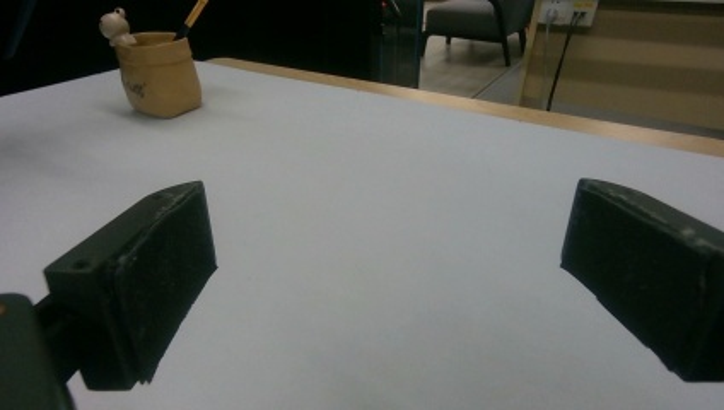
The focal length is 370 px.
Measured horizontally, which side edge of the photo is a shorter distance from the paintbrush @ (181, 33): right or left?
=> Left
Which side of centre would the paintbrush appear on in a copy of this photo wrongly mirrored left-to-right once, right or left?
=> Right
